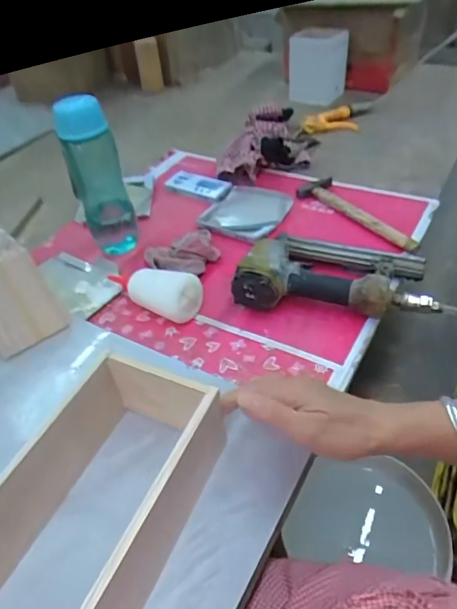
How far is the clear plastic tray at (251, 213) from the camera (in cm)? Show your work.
Edges: (197, 222), (293, 199)
Real size ≈ 16.9 cm
Size in pixels = sqrt((293 - 197)^2 + (222 - 199)^2) = 99 px
Focal length ≈ 460 px
Depth = focal length * real size / size in pixels = 460 * 16.9 / 99 = 78.5 cm
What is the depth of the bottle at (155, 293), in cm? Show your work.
Edges: (108, 275), (196, 316)
Real size ≈ 13.2 cm
Size in pixels = sqrt((196 - 108)^2 + (316 - 275)^2) = 97 px
Depth = focal length * real size / size in pixels = 460 * 13.2 / 97 = 62.6 cm
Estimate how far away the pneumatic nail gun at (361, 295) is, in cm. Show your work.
Edges: (233, 297), (456, 309)
Real size ≈ 30.1 cm
Size in pixels = sqrt((456 - 233)^2 + (309 - 297)^2) = 223 px
Depth = focal length * real size / size in pixels = 460 * 30.1 / 223 = 62.1 cm
